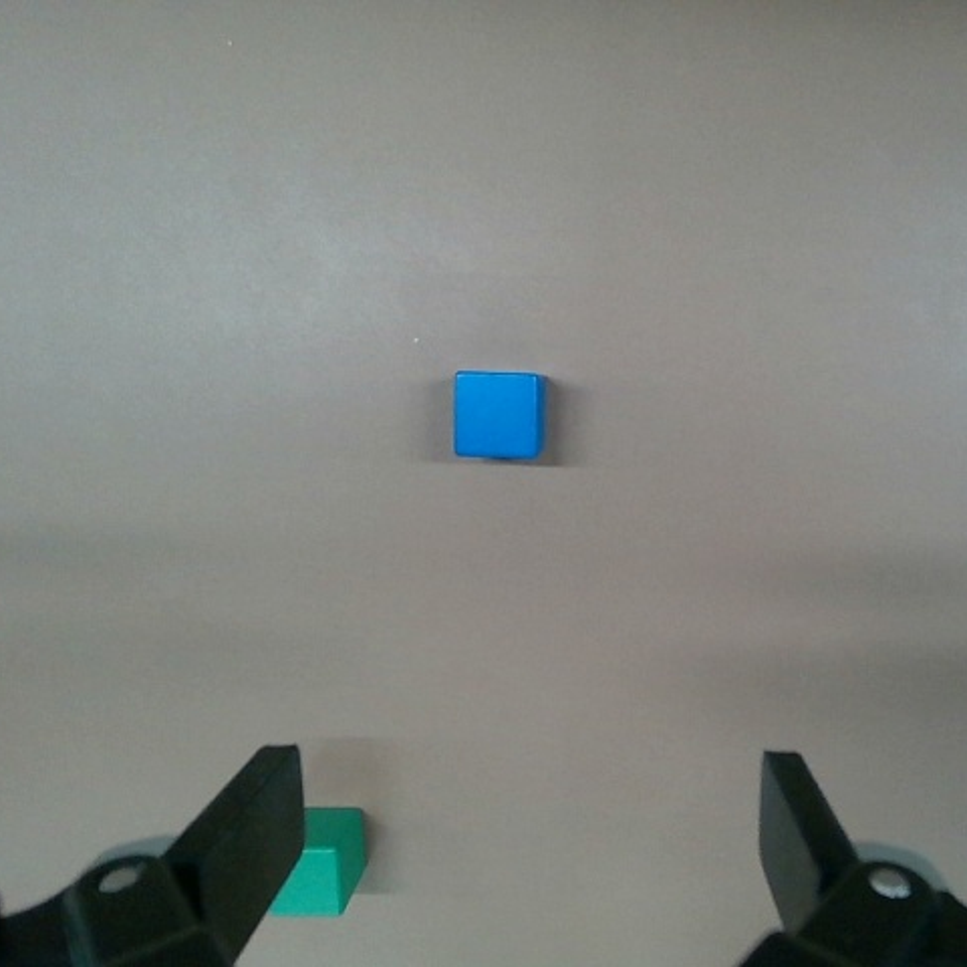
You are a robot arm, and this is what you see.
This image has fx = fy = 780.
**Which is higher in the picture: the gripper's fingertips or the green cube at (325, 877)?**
The gripper's fingertips are higher in the picture.

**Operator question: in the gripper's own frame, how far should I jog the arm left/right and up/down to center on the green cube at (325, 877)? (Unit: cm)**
The sideways and vertical offset from the gripper's axis to the green cube at (325, 877) is 15.6 cm to the left and 22.7 cm down.

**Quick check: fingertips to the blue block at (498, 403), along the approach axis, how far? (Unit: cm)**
The blue block at (498, 403) is 30.1 cm ahead.

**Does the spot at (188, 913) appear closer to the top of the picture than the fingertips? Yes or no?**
No.

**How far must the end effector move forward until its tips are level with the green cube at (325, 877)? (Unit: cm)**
That'd be 30.7 cm.

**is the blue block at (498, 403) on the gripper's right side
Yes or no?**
No

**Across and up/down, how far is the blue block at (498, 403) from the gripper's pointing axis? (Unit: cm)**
The gripper should go 4.0 cm to the left and 7.4 cm up.

